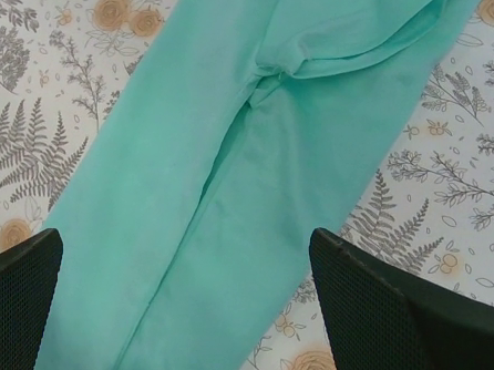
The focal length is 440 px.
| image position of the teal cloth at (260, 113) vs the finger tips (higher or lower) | higher |
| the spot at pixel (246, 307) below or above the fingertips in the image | below |
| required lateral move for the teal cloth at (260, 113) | right |
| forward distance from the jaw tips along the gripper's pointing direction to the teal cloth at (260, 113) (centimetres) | 18.5 |
